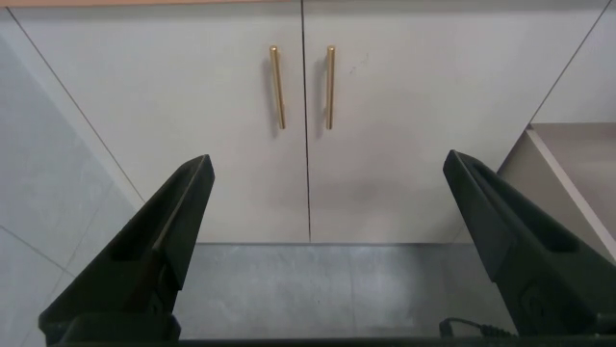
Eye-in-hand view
Input: Along the optical axis, what's the offset from point (549, 29) to point (400, 252)?
Output: Approximately 54.2 centimeters.
Input: What's the camera depth reading for the cupboard doors at (303, 145)?
Output: Approximately 58.0 centimeters.
Input: does the camera sit more than 80 centimeters from point (122, 81)
Reply YES or NO.
Output: NO.
Input: What's the straight distance from the cupboard doors at (303, 145) over to point (474, 265)?
Output: Approximately 69.0 centimeters.
Input: Distance between point (486, 35) and point (104, 81) please
Output: Approximately 56.7 centimeters.
Input: Find the distance between point (104, 81) and the camera.
Output: Approximately 48.4 centimeters.
Input: Relative to the camera, is point (64, 93) farther off than point (486, 35)? Reply YES or NO.
Output: YES.
Input: How far into the scene is point (474, 265), counting from the camera?
Output: Approximately 92.0 centimeters.
